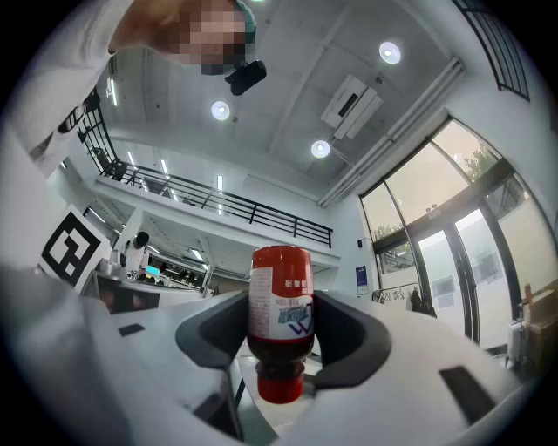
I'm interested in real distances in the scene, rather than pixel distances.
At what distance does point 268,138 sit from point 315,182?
8.196ft

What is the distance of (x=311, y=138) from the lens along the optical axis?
389.9 centimetres

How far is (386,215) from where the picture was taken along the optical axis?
9.429ft

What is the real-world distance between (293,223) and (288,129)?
3125 mm

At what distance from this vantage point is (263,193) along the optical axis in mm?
4111

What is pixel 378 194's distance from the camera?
10.675 ft

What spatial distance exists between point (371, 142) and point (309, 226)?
11.283ft

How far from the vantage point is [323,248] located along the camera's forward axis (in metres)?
3.56

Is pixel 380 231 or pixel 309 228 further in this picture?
pixel 309 228

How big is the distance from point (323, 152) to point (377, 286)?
3.72 meters

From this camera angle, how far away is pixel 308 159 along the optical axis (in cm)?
457.6

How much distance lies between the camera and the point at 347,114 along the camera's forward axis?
2613 millimetres

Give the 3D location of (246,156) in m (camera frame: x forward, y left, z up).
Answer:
(4.387, 1.311, 2.567)

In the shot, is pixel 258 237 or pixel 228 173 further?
pixel 228 173

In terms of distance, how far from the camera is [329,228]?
4347 mm

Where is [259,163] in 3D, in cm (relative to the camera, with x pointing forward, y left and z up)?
(449.1, 83.3, 230.9)

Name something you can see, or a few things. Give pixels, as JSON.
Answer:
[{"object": "cap", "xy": [281, 384]}]
